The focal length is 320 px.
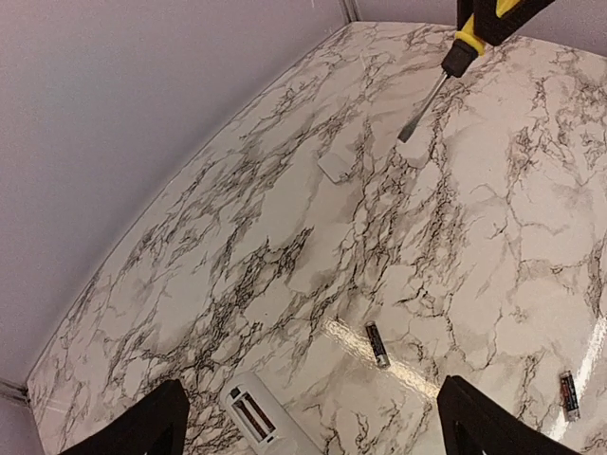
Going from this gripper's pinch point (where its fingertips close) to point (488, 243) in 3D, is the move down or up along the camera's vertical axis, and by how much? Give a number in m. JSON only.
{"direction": "up", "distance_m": 0.044}

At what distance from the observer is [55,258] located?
1.459 ft

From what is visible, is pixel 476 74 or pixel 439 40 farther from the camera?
pixel 439 40

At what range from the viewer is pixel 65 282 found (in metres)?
0.471

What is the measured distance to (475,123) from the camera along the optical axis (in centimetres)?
36.4

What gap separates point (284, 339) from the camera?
30.0 cm

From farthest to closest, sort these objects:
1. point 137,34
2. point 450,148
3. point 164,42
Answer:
point 164,42, point 137,34, point 450,148

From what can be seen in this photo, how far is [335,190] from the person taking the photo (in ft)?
1.260

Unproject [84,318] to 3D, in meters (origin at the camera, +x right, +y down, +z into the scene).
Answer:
(-0.377, 0.141, 0.436)

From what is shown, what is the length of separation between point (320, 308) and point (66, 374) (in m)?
0.437

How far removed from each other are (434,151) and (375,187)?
0.090 meters

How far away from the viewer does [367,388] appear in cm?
24.8

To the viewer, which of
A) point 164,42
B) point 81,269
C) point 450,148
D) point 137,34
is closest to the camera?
point 450,148

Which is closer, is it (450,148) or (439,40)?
(450,148)

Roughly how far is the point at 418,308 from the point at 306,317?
0.351 feet

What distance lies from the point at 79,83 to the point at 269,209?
37.6cm

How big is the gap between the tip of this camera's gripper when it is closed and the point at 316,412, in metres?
0.187

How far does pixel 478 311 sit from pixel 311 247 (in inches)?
7.29

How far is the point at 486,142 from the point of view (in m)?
0.342

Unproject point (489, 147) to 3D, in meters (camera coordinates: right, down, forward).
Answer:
(0.218, -0.105, 0.336)

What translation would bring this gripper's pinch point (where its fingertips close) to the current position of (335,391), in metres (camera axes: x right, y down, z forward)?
(0.022, 0.083, 0.162)

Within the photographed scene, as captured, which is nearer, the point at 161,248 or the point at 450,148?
the point at 450,148

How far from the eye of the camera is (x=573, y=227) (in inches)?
9.68

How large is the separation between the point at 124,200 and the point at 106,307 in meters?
0.199

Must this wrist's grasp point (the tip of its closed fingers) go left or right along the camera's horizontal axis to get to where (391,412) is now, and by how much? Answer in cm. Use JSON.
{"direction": "right", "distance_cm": 6.6}

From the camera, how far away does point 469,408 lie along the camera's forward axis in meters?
0.071

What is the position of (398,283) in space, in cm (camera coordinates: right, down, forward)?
(8.4, 4.7, 29.1)
